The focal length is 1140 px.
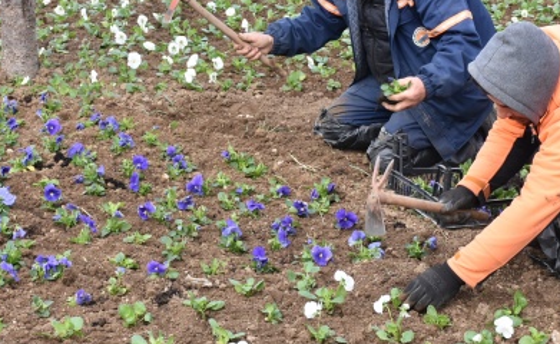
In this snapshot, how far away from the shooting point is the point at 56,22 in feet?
22.0

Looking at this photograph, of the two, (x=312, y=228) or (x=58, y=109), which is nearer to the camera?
(x=312, y=228)

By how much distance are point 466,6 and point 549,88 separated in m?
1.29

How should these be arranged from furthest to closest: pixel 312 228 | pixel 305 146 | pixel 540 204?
pixel 305 146 → pixel 312 228 → pixel 540 204

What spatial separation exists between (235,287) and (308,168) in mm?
1327

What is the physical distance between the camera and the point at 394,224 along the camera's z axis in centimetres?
452

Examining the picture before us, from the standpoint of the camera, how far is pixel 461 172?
4.79m

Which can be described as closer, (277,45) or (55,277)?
(55,277)

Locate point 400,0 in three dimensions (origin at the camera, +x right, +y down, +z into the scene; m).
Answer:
(0.52, -0.74, 4.90)

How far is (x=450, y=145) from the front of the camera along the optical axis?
5.01 m

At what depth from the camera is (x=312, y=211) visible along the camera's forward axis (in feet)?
15.1

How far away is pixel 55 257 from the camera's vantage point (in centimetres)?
395

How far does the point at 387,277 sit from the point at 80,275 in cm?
106

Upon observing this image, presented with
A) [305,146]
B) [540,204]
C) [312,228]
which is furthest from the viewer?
[305,146]

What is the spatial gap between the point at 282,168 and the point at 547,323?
5.47ft

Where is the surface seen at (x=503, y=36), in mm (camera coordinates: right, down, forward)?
(717, -434, 3645)

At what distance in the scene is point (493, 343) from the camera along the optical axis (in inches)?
142

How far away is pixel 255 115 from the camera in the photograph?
569 cm

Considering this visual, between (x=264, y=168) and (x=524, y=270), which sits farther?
(x=264, y=168)

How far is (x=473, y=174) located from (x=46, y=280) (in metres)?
1.56

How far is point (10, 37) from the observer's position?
18.9 ft

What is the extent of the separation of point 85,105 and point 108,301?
1.83 m

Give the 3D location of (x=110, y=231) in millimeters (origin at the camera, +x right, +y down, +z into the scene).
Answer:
(-636, 223, 4309)
